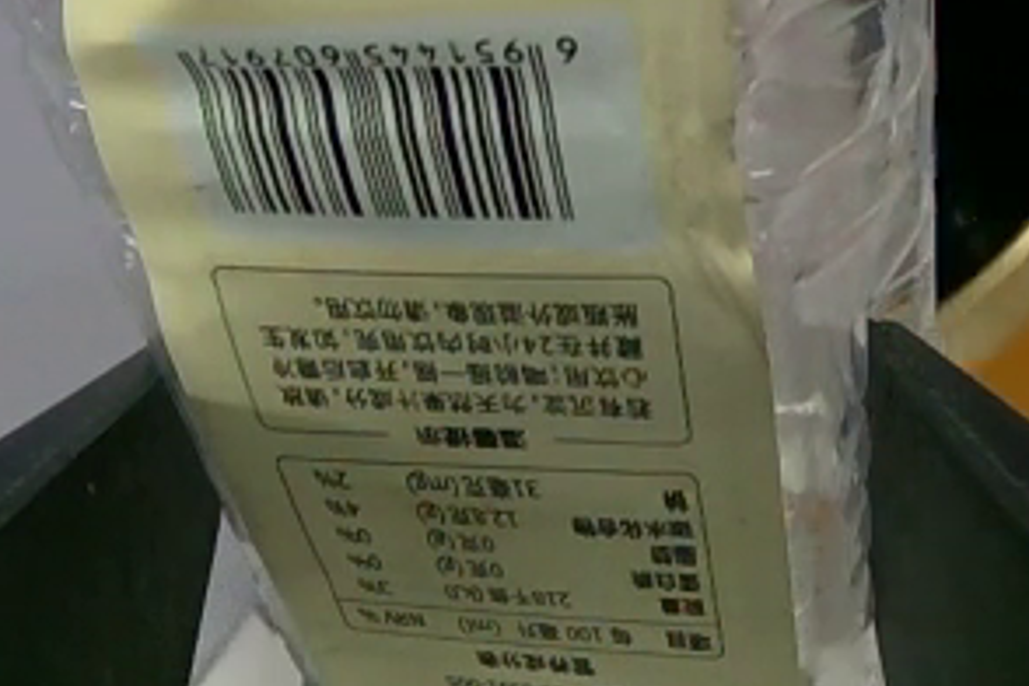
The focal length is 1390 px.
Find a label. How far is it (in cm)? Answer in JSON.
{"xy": [439, 232], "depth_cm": 11.0}
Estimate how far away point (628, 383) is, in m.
0.116
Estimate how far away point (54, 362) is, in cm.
75.0
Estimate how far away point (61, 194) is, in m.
0.717
